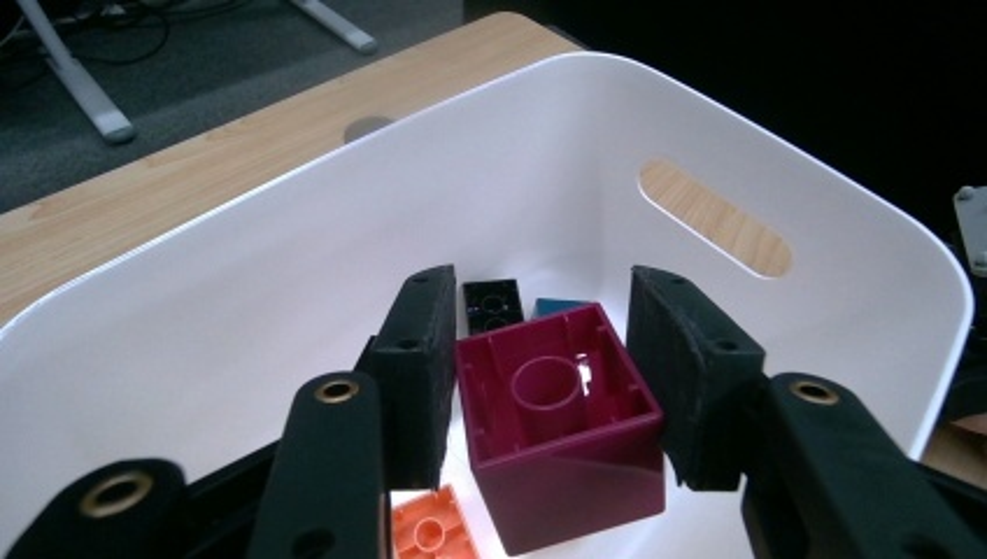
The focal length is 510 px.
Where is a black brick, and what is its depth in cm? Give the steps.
Location: (496, 306)
Endpoints: (467, 308), (520, 302)
Span in pixels = sqrt((520 - 467)^2 + (308 - 302)^2) = 53 px
True span ≈ 3.0 cm
Distance = focal length * true span / span in pixels = 510 * 3.0 / 53 = 28.9 cm
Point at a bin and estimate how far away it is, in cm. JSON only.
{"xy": [289, 266], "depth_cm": 18.8}
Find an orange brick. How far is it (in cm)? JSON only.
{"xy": [436, 527], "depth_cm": 22.9}
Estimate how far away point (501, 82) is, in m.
0.209
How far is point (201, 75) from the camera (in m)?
1.466
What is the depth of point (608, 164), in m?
0.265
